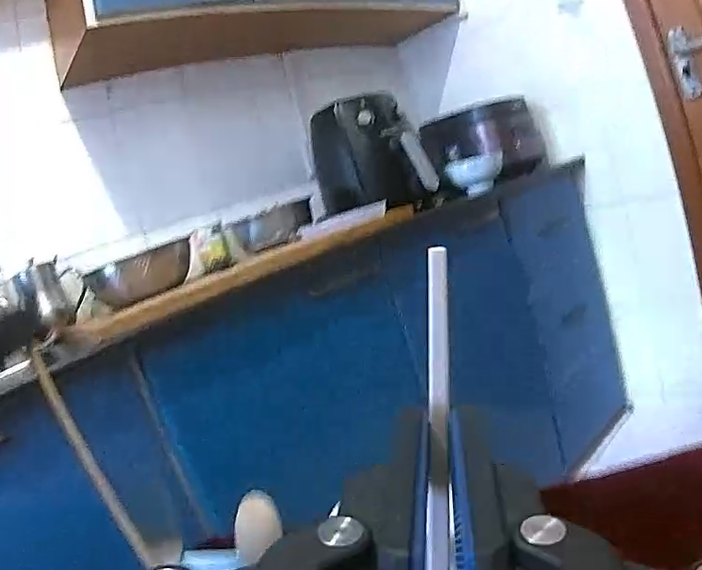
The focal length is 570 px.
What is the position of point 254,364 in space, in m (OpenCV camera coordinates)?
(-0.147, 0.119, 0.838)

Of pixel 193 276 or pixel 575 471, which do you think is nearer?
pixel 193 276

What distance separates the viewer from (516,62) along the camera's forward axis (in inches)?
59.91

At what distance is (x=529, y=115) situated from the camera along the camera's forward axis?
1.454 metres

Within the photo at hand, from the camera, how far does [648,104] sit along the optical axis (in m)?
1.273

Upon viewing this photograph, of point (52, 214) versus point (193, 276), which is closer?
point (193, 276)

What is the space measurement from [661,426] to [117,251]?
4.998ft

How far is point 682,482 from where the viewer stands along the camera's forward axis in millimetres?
392

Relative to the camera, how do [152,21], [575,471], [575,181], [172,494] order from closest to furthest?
[172,494]
[152,21]
[575,471]
[575,181]

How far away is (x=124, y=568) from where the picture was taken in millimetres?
668

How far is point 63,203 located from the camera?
1144 mm

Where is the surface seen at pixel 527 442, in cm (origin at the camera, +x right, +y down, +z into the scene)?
(40.6, 37.3, 124.5)

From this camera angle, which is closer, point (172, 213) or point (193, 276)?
point (193, 276)

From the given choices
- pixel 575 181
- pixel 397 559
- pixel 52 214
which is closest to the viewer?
pixel 397 559

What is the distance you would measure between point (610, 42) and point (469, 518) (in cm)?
154.0

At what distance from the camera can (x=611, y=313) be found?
61.41 inches

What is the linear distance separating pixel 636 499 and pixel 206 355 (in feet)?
1.950

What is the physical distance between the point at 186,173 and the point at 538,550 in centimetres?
137.8

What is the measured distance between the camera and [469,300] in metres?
1.155

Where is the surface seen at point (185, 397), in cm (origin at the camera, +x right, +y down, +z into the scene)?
(-23.6, 15.6, 76.6)

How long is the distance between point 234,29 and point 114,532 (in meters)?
1.072

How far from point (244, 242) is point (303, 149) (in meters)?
0.433

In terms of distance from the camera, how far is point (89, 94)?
119.0cm
